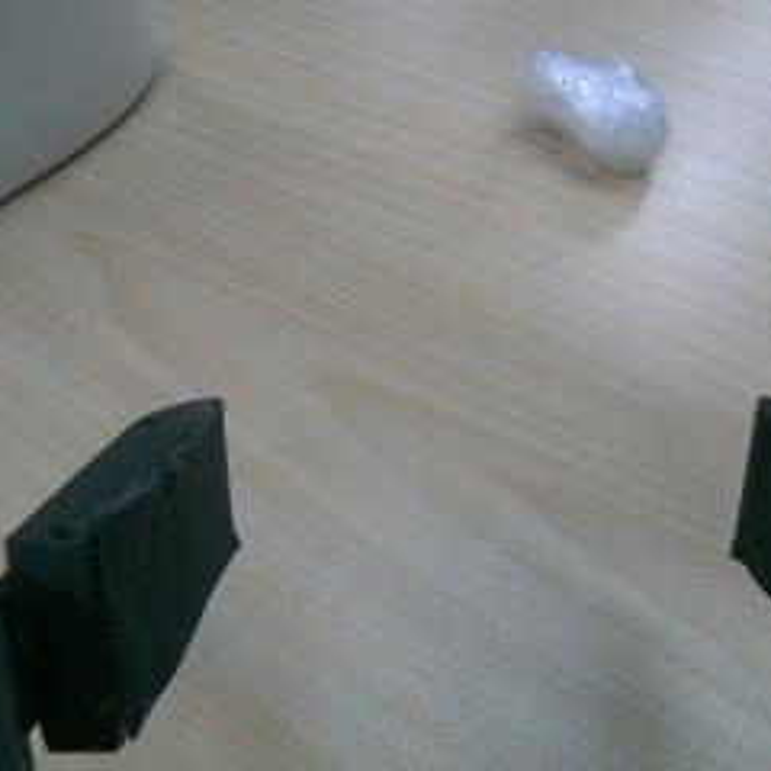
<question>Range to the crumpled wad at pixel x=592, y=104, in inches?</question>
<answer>Its depth is about 7.7 in.</answer>
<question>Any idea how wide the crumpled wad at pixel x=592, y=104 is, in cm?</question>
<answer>About 2.9 cm across.</answer>
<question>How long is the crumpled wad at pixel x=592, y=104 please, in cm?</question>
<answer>It's 5.0 cm long.</answer>
